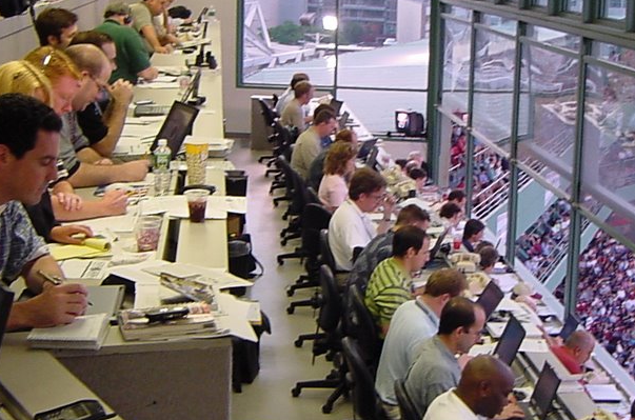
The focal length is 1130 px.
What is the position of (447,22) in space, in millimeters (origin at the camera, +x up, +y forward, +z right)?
(2746, 16424, 1894)

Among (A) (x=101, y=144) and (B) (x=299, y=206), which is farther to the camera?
(B) (x=299, y=206)

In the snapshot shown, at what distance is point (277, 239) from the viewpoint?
1153 cm

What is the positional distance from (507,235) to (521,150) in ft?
3.43

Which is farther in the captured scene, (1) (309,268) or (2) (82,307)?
(1) (309,268)

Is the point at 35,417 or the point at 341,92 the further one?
the point at 341,92

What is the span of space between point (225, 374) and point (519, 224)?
9.20 metres

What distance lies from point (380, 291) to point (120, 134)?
165 cm

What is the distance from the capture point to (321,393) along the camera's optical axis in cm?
756

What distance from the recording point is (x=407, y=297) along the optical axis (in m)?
6.19

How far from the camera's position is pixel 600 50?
9.53 metres

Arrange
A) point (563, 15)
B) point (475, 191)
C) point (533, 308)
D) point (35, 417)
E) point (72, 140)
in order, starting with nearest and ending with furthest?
point (35, 417) → point (72, 140) → point (533, 308) → point (563, 15) → point (475, 191)

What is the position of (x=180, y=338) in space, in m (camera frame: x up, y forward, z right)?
(-0.34, 3.07, -0.37)

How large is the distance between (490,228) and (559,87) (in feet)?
9.25

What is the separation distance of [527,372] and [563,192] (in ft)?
14.8

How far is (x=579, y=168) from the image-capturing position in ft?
32.2

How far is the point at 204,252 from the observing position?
4.09 metres

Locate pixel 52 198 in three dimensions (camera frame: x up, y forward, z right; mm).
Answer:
(47, 4597, -1058)

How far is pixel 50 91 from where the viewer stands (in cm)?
421

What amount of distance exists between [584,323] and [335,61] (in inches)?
355

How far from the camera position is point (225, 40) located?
17.7m

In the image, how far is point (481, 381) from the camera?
14.5 feet

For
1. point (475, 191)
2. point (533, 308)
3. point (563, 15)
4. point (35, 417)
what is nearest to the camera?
point (35, 417)
